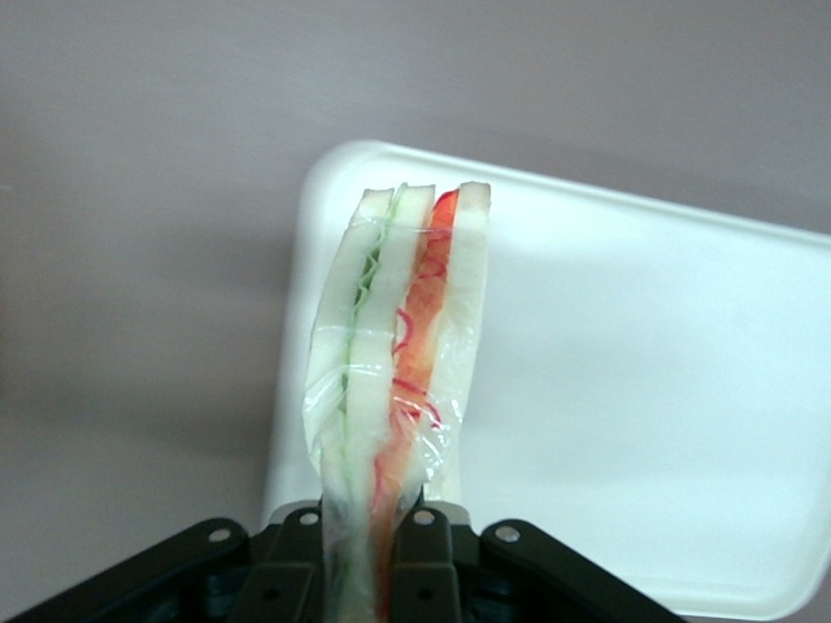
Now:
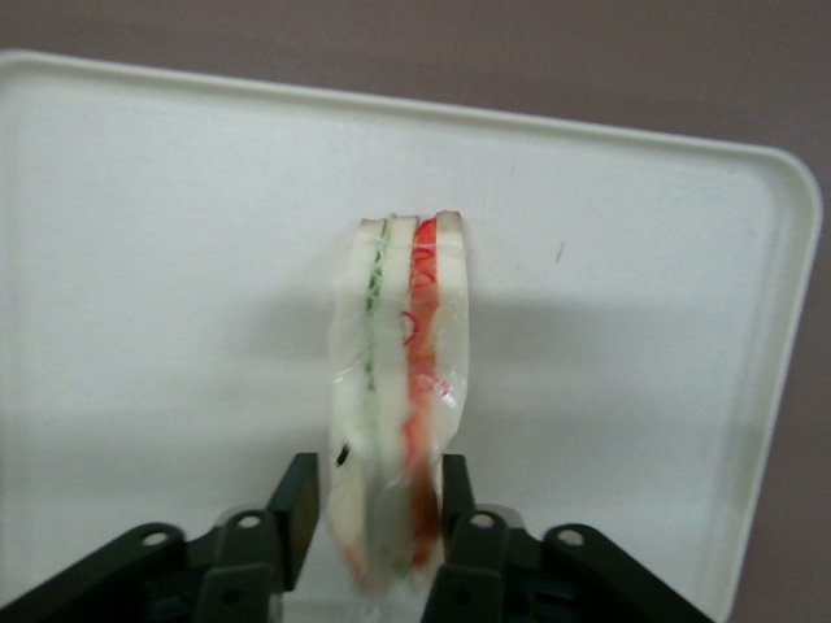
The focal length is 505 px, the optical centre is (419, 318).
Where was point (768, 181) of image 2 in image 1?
out of view
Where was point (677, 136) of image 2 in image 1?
out of view
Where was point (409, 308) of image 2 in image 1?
moved
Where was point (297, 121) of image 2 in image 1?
[576, 206]
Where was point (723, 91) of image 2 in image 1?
out of view
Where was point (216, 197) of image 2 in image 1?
[503, 261]
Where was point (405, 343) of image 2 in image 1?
moved
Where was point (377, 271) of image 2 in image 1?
moved
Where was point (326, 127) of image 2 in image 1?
[597, 213]
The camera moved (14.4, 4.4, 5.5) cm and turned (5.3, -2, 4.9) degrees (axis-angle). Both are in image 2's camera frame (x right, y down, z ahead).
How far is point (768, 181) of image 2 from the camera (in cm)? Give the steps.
Match in image 1: out of view, so can't triangulate
Depth ≈ 24.6 cm
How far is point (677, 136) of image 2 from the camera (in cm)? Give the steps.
Match in image 1: out of view, so can't triangulate
Depth ≈ 23.7 cm
